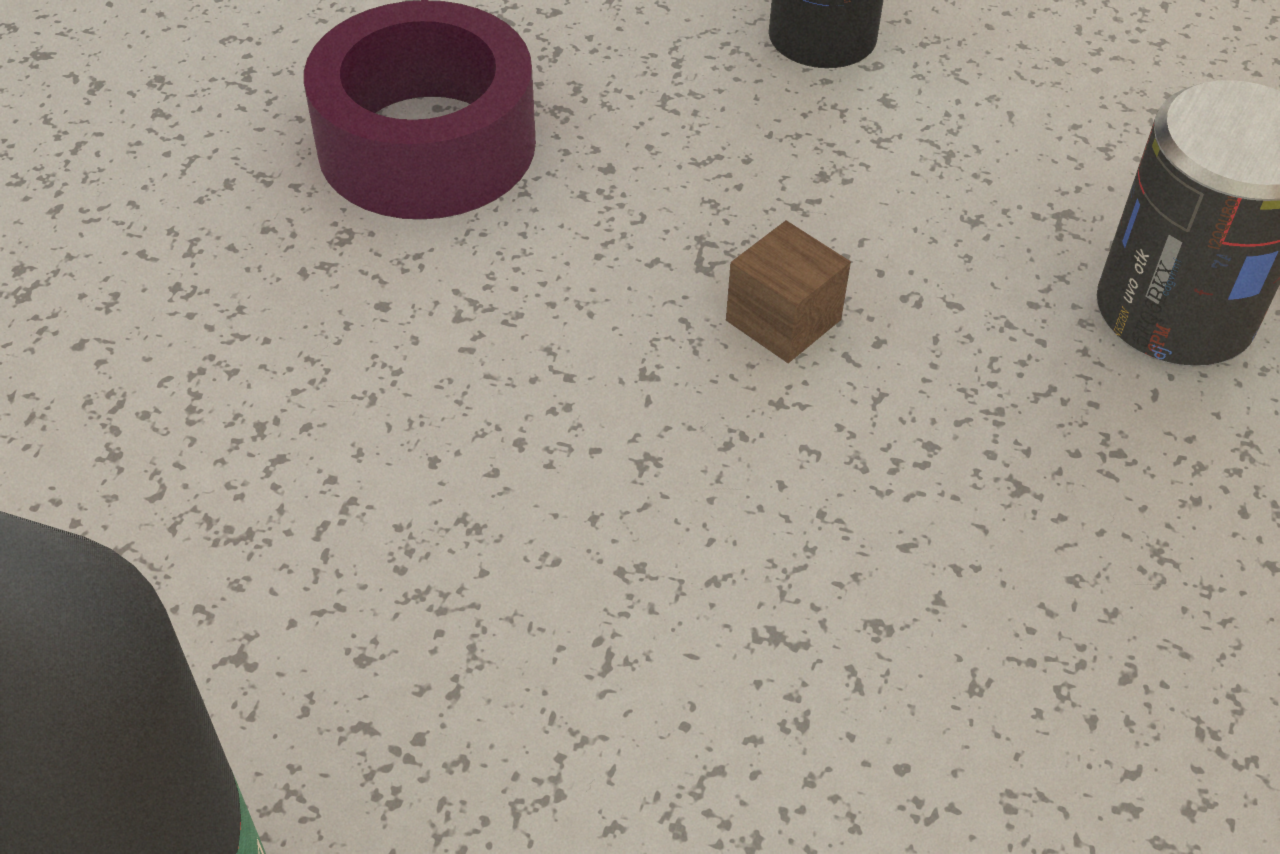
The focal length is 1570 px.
<question>Give me the range from the camera to the can at x=1199, y=228. Use cm. Return JSON.</question>
<answer>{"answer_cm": 65.1}</answer>
<question>What is the distance between the camera and the spot at pixel x=570, y=689 in cm? Return JSON.</question>
<answer>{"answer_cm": 60.6}</answer>
<question>Say whether the spot at pixel x=32, y=778 sits closer to the lens than the cube at x=787, y=290 does. Return JSON.</question>
<answer>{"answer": true}</answer>
<question>Depth-wise, how much farther is the spot at pixel x=518, y=15 than the spot at pixel x=133, y=588 in cm? Return JSON.</question>
<answer>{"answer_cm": 52.6}</answer>
